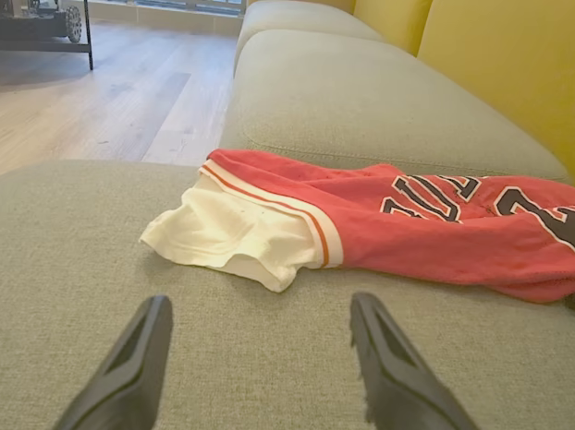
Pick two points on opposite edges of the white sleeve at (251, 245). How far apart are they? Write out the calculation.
Actual span ≈ 10.0 cm
Edge pixels: (172, 210), (299, 266)
Span in pixels = sqrt((299 - 172)^2 + (266 - 210)^2) = 139 px
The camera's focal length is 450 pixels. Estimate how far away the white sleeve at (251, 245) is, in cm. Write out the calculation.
Depth = focal length * actual span / span in pixels = 450 * 10.0 / 139 = 32.4 cm
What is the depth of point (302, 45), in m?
1.24
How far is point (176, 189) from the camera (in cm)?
42.5
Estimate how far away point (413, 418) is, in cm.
7.5
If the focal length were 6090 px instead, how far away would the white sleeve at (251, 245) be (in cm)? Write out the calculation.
Depth = focal length * actual span / span in pixels = 6090 * 10.0 / 139 = 438.1 cm
